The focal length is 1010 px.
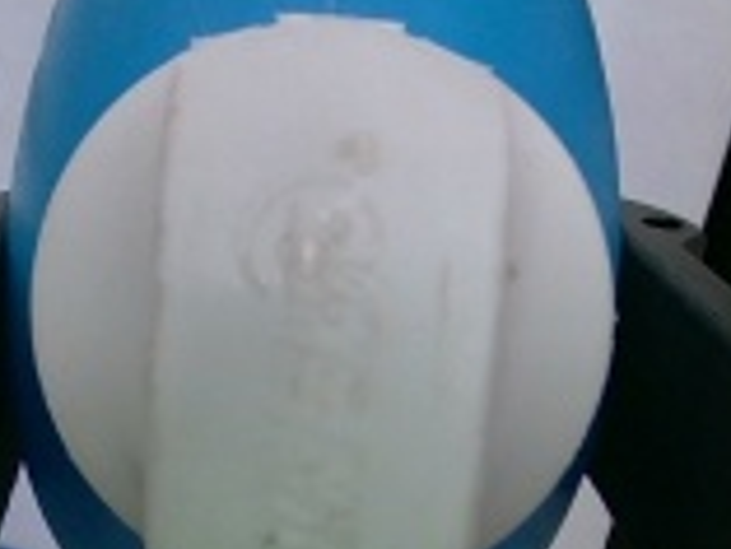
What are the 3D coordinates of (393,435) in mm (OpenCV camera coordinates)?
(2, 11, 71)

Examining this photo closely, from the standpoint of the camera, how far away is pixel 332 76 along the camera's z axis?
0.237 ft

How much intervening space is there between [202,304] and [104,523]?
32 millimetres

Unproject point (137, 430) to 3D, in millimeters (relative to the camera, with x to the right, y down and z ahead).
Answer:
(-17, 12, 75)

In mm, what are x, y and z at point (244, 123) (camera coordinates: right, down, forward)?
(-9, -11, 70)

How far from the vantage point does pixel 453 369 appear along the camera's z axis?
0.071 metres

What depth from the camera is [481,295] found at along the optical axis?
7.0 cm

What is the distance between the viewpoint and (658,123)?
41.8 centimetres

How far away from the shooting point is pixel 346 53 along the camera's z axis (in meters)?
0.074

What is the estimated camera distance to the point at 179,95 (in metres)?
0.071

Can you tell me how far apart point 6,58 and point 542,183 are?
0.342 metres

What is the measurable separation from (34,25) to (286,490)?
348 mm

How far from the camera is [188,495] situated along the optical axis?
0.230ft

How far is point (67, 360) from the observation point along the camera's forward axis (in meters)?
0.077

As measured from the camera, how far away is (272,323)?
2.70 inches

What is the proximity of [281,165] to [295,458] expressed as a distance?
2.0 centimetres

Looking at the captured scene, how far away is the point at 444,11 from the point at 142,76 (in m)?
0.025
